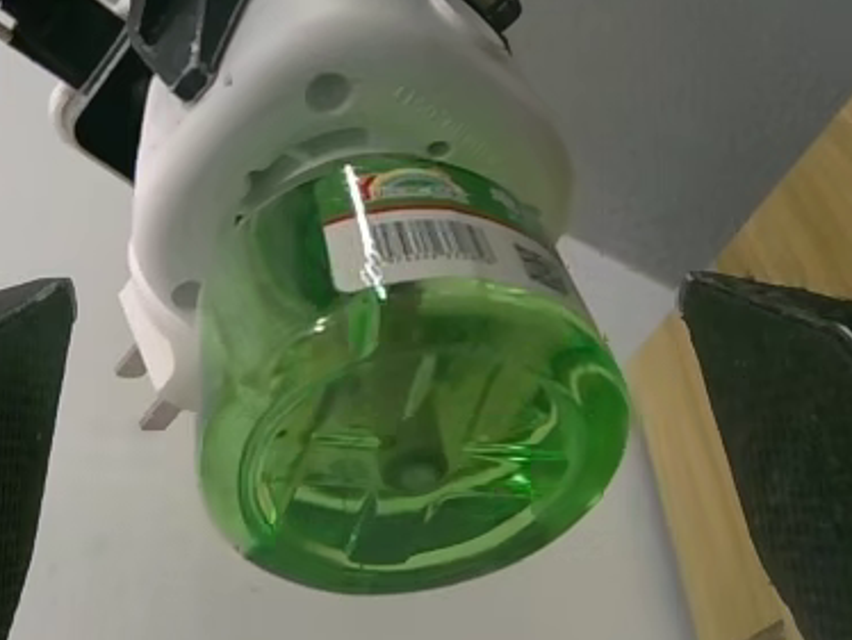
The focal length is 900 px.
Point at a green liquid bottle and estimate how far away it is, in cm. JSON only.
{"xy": [415, 408], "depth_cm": 9.6}
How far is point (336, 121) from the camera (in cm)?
11.6
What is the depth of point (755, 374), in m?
0.09
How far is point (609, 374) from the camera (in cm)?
9.4
